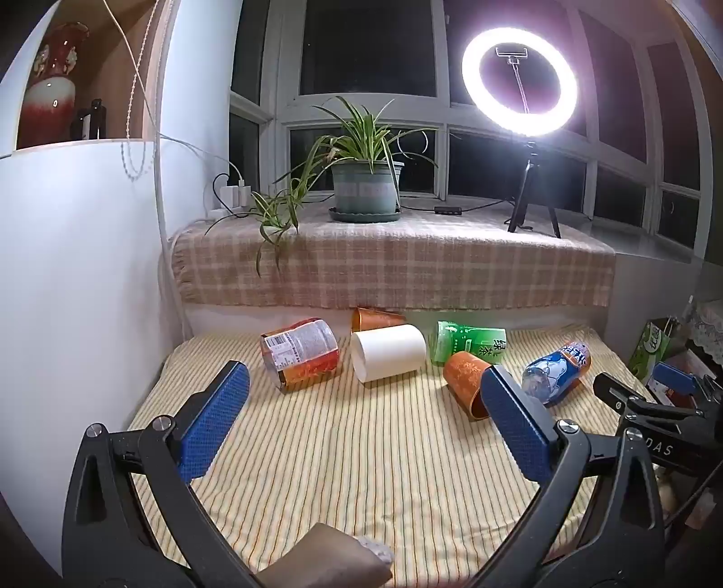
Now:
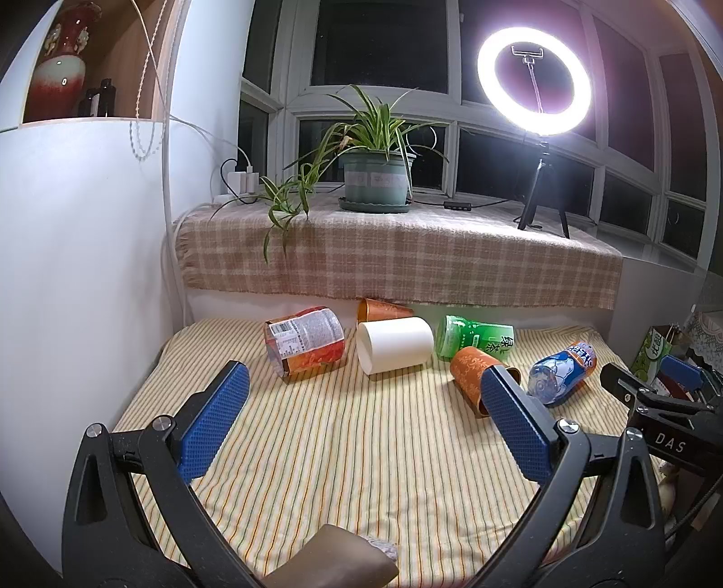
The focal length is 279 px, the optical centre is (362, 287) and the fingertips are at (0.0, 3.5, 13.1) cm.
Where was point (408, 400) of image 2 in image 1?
[403, 406]
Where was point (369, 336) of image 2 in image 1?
[362, 345]
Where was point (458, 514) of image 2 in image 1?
[453, 516]
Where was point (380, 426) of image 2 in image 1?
[375, 432]
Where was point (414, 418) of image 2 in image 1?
[408, 423]
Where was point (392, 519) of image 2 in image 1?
[388, 522]
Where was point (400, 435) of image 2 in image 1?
[395, 440]
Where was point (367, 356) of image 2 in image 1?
[361, 364]
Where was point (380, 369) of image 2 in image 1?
[374, 376]
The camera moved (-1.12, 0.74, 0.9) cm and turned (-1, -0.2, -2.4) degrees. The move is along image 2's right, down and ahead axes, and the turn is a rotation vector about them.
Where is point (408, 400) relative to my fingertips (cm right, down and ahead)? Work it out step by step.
Same point in image 1: (403, 406)
Lens distortion: small
Without the rotation = (403, 406) rotated by (1, 0.2, 2.4) degrees = (399, 402)
Parallax in x = 399 - 408 = -9 px, too small to triangulate
Estimated depth ≈ 33.9 cm
Right of the camera ≈ 6.0 cm
Down from the camera ≈ 14.8 cm
From the fingertips = (right, down, depth) - fingertips = (6.0, 14.8, 33.9) - (0.0, 3.5, 13.1) = (6.0, 11.3, 20.8) cm
Between the fingers? no
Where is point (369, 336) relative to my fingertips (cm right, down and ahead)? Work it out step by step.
Same point in image 1: (362, 345)
Lens distortion: small
Without the rotation = (362, 345) rotated by (1, 0.2, 2.4) degrees = (361, 340)
Parallax in x = 361 - 369 = -8 px, too small to triangulate
Estimated depth ≈ 35.9 cm
Right of the camera = (x - centre x) · depth / focal length = (369 - 362) · 35.9 / 279 = 0.9 cm
Down from the camera = (y - centre y) · depth / focal length = (336 - 287) · 35.9 / 279 = 6.3 cm
From the fingertips = (right, down, depth) - fingertips = (0.9, 6.3, 35.9) - (0.0, 3.5, 13.1) = (0.9, 2.8, 22.8) cm
Between the fingers? no
